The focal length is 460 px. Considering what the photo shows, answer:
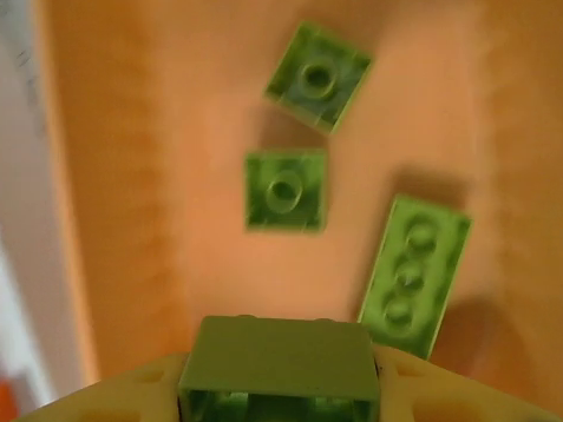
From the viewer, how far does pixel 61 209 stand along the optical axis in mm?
152

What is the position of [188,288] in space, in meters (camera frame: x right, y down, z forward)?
(-0.043, 0.035, 0.211)

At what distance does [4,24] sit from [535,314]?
264mm

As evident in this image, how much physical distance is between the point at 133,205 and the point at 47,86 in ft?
0.186

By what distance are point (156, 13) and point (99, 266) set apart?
4.38 inches

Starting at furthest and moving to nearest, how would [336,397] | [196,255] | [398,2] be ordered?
[196,255] > [398,2] > [336,397]

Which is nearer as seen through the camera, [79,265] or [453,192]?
[79,265]

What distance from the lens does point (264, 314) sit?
211 millimetres

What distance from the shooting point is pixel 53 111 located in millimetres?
148

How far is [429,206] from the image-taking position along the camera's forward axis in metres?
0.182

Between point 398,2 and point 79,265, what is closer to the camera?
point 79,265

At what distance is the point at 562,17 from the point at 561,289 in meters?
0.080

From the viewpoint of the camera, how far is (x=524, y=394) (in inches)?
6.60

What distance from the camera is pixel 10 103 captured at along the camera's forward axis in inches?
7.81

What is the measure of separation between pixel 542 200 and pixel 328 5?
4.38 inches

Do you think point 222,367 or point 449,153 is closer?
point 222,367

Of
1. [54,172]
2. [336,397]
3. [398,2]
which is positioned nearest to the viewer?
[336,397]

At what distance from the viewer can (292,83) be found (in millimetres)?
174

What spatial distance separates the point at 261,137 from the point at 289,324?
131 mm

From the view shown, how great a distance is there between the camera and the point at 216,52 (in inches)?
7.81

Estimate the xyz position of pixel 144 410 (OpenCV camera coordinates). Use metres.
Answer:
(-0.020, 0.030, 0.068)

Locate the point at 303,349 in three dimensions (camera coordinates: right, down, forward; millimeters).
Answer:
(4, 22, 75)

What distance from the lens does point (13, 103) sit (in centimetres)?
20.1
